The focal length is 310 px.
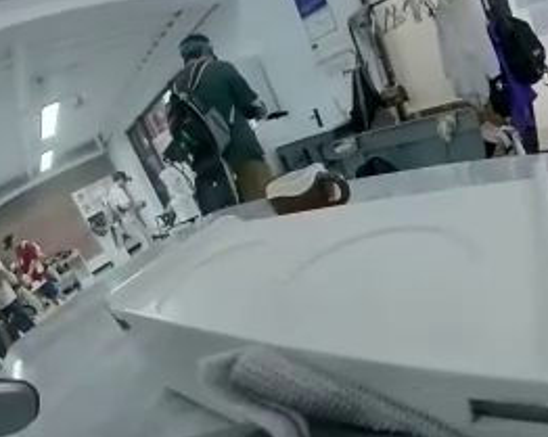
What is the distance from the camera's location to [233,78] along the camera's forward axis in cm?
175.1

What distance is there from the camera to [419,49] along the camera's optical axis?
2.19 meters

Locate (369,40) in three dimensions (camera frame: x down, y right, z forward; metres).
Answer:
(-1.355, 0.686, 2.208)

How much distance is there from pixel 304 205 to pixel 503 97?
2.00 metres

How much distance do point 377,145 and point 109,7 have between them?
2310mm

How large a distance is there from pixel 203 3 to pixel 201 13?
0.38m

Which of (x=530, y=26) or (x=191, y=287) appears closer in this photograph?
(x=191, y=287)

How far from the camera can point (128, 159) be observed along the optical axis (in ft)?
18.73

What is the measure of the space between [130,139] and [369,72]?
15.551 feet

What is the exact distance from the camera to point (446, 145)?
1.81 meters

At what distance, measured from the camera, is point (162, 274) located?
21.4 centimetres

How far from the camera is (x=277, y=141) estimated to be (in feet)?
9.95

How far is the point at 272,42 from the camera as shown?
2.82m

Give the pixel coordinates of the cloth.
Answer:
[289, 421]

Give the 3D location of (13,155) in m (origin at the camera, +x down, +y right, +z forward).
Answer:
(-1.060, -3.955, 4.171)

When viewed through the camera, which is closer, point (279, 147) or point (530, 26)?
point (530, 26)

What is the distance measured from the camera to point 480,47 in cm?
164.2

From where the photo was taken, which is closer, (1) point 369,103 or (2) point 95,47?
(1) point 369,103
